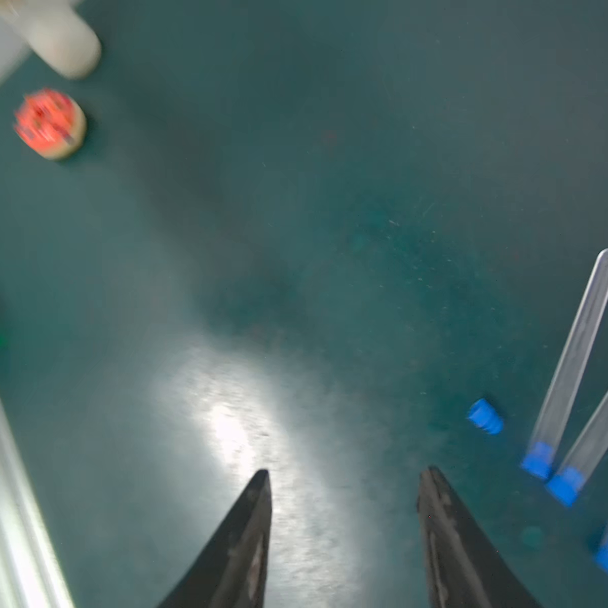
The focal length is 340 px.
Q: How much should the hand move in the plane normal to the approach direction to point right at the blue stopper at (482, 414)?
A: You'd move 10.1 centimetres to the right and 9.4 centimetres down.
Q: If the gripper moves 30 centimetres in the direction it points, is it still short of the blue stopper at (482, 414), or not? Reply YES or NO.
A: NO
